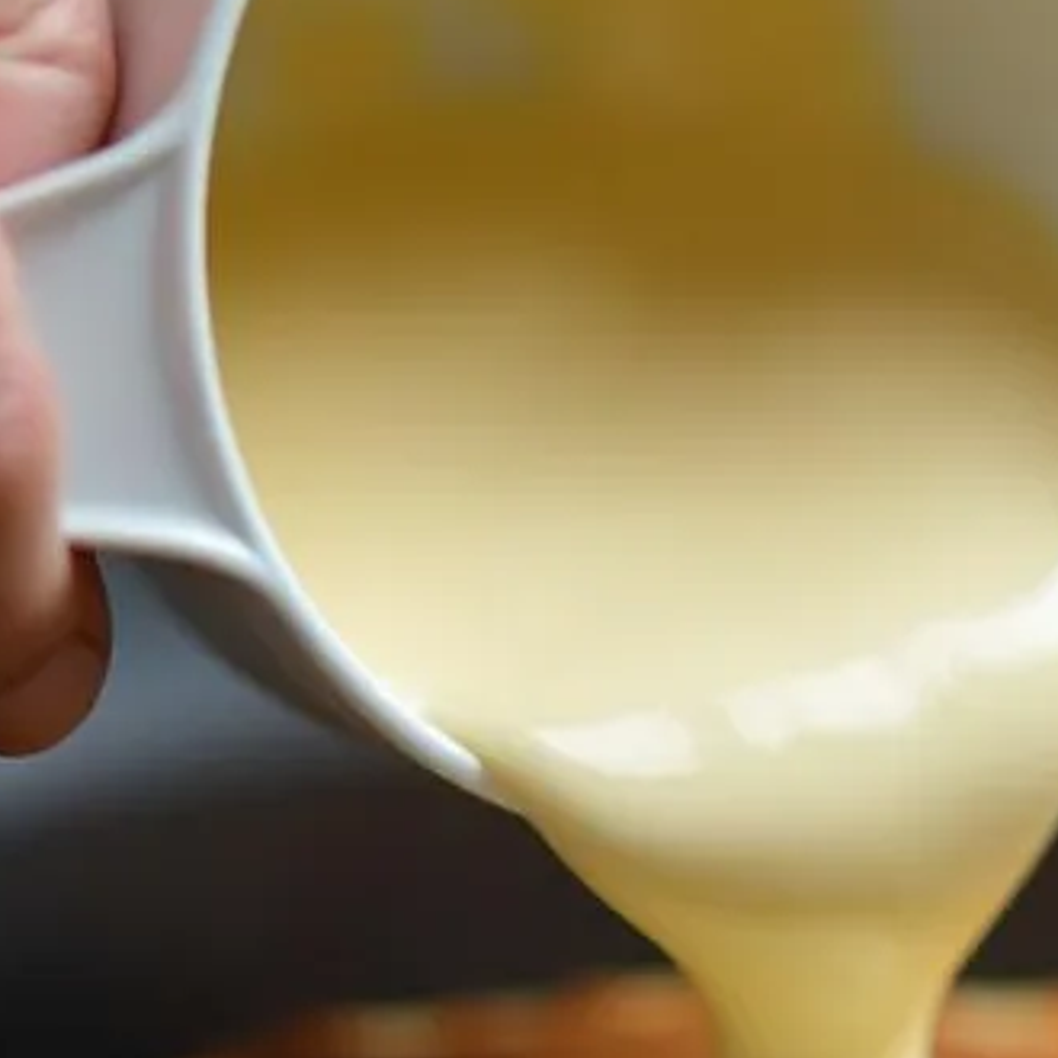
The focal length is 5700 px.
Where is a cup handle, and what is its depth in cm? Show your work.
Position in the image: (110, 357)
Opposite edges: (110, 152), (123, 556)
Apparent size = √((123 − 110)² + (556 − 152)²) = 404 px
Physical size ≈ 2.4 cm
Depth = focal length × physical size / apparent size = 5700 × 2.4 / 404 = 33.9 cm
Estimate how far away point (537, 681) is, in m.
0.37
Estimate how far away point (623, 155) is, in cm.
39.4
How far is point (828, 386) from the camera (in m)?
0.39
